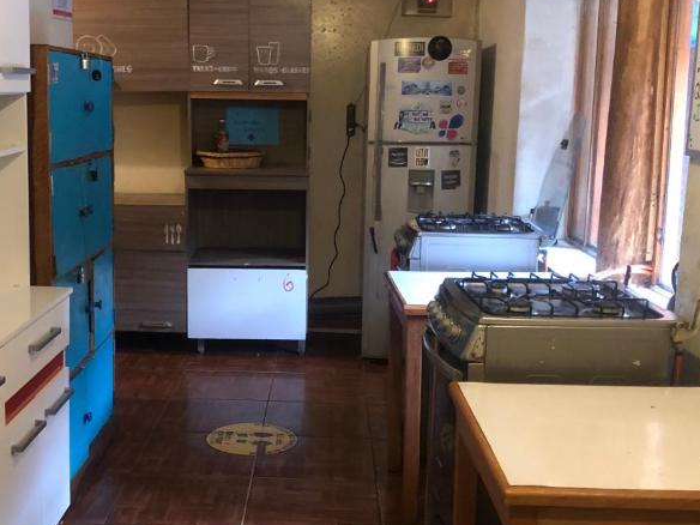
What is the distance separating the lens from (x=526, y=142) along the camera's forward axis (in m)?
4.70

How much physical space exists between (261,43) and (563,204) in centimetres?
198

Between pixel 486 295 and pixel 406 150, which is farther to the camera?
pixel 406 150

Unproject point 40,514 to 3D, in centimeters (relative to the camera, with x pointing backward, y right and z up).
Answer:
(-288, -95, -78)

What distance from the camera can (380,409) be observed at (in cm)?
458

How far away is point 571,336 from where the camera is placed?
245cm

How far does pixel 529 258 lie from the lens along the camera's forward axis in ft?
12.8

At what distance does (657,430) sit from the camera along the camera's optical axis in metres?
2.08

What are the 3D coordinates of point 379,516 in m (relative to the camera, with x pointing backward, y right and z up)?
(-3.45, 0.10, -0.91)

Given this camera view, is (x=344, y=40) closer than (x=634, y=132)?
No

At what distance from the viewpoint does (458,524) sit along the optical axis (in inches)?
92.4

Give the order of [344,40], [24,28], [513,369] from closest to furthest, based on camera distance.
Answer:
[513,369]
[24,28]
[344,40]

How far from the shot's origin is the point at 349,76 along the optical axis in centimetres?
592

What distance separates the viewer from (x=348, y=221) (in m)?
6.09

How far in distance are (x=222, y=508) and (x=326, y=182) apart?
297 centimetres

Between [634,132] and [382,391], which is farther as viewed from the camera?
[382,391]

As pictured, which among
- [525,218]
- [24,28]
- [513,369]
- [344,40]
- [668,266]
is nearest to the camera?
[513,369]

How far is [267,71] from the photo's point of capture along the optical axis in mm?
5310

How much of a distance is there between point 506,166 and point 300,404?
1.59 meters

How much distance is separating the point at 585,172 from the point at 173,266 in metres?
2.26

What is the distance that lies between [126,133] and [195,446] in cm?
253

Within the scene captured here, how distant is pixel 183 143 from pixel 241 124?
0.41 m

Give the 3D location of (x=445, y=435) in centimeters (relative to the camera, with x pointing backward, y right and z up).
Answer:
(-269, 27, -49)
